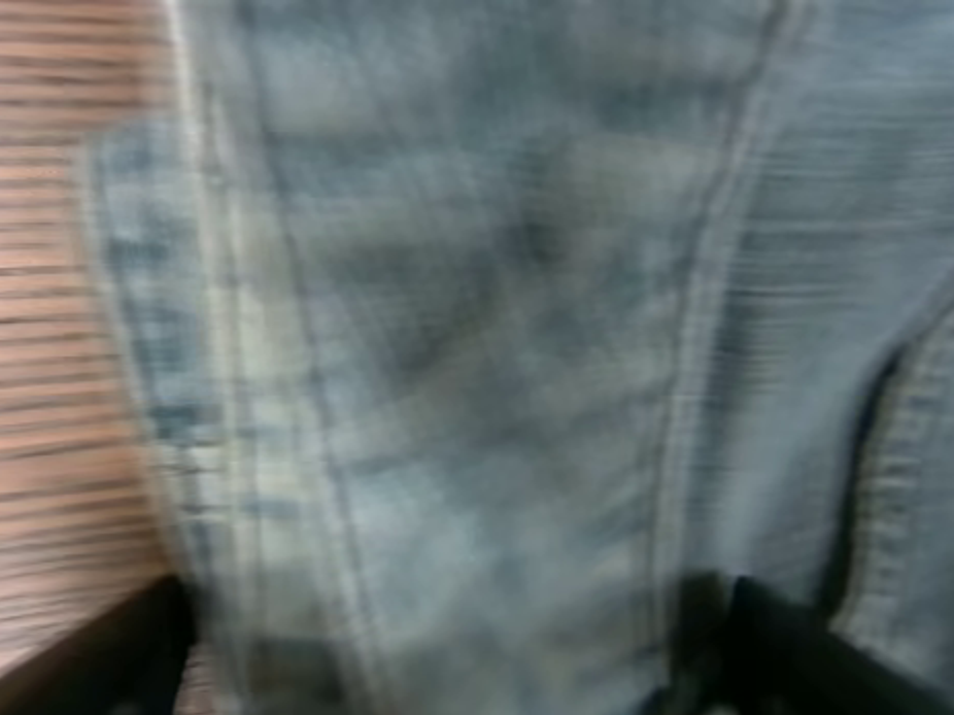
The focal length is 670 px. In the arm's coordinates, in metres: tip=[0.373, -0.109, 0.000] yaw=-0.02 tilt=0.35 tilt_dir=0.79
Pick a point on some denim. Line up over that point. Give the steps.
Denim: pixel (608, 287)
Spot straight below the gripper: (444, 586)
Error right in the image ≈ 0.025 m
Error up in the image ≈ 0.046 m
Image right, in the arm's axes = (cos(yaw), sin(yaw)) = (cos(-0.02), sin(-0.02)) = (1.000, -0.020)
Image up, in the arm's axes = (-sin(yaw), cos(yaw)) = (0.020, 1.000)
Move = error right × image right + error up × image up = 0.025 × (1.000, -0.020) + 0.046 × (0.020, 1.000) = (0.026, 0.045) m
Goal = tip + move = (0.373, -0.109) + (0.026, 0.045) = (0.399, -0.064) m
Length of the move = √(0.026² + 0.045²) = 0.052 m
Already lined up (within 0.02 m)? 0.052 ≥ 0.02, so no
